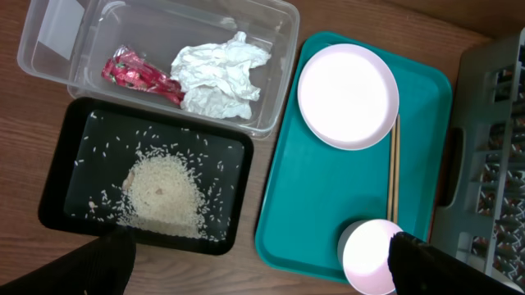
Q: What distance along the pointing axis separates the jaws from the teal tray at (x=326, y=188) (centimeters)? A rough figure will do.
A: Approximately 32 centimeters.
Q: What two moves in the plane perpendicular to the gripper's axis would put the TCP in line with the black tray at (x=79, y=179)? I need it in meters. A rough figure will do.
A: Go 0.28 meters to the left and 0.14 meters down.
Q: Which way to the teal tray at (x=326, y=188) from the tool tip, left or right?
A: The answer is right.
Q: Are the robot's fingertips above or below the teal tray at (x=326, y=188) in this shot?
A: In the shot, the robot's fingertips are below the teal tray at (x=326, y=188).
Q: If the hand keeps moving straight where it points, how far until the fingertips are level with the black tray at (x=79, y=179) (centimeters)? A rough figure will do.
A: 27 centimeters.
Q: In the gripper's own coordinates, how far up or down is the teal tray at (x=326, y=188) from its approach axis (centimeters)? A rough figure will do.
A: For the arm to point straight at the teal tray at (x=326, y=188), its up/down shift in the tool frame is 19 centimeters down.
